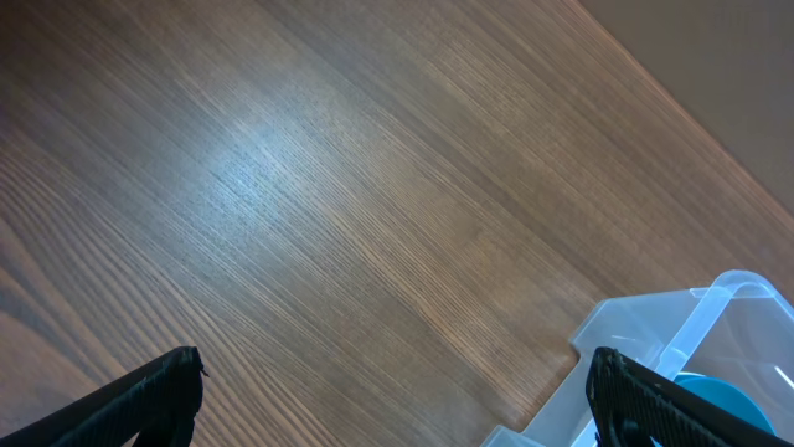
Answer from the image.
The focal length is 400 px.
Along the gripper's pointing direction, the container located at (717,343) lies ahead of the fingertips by 19cm.
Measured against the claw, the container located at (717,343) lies right.
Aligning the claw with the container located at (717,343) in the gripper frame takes 27cm right and 16cm down.
